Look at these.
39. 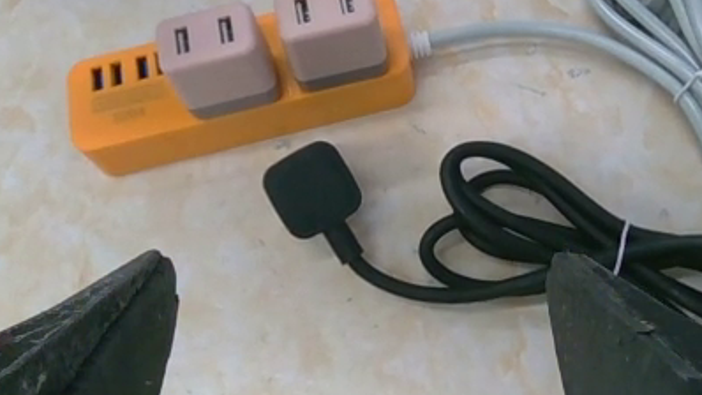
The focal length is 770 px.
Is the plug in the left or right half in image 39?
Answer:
Left
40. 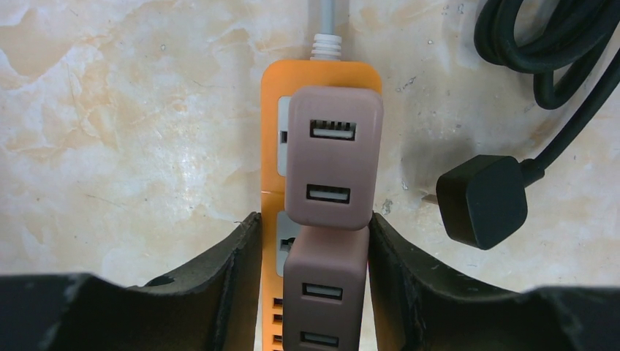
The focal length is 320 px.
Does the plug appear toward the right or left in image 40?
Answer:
Right
